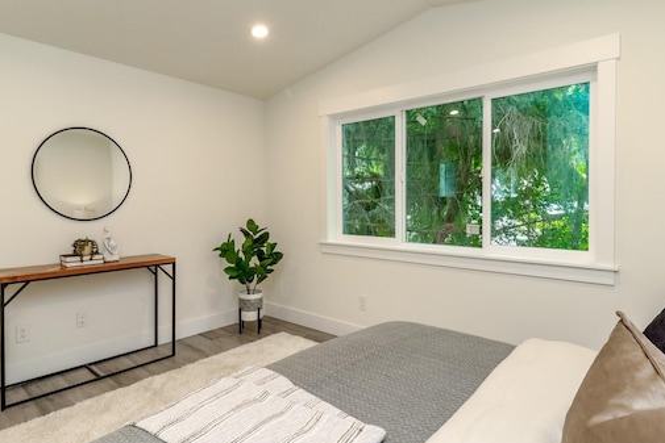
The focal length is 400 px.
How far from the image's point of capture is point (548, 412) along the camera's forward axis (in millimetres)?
1067

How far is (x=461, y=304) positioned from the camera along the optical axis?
113 inches

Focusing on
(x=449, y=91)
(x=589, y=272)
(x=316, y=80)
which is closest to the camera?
(x=589, y=272)

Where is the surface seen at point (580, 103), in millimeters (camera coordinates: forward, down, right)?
(2418, -727, 1519)

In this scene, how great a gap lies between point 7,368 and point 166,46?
251cm

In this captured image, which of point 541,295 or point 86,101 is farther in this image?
point 86,101

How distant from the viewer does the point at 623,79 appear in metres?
2.17

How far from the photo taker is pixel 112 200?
3.16 m

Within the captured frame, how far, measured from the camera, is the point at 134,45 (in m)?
2.94

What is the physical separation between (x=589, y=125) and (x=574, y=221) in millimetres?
587

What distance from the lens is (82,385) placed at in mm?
2719

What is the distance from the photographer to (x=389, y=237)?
11.3 feet

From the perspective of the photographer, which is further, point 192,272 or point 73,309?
point 192,272

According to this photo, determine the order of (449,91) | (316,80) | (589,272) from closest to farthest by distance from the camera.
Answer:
(589,272), (449,91), (316,80)

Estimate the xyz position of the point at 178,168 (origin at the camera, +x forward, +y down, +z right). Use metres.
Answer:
(3.58, -0.47, -1.38)

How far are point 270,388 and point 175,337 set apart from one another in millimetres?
2599

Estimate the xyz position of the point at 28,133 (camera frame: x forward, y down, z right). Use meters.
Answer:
(2.75, -0.60, -2.08)

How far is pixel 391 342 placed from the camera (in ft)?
5.83

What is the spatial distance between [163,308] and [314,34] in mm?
2626

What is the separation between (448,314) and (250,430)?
2164mm

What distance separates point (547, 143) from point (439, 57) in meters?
0.99

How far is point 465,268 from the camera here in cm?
285

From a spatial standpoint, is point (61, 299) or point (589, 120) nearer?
point (589, 120)
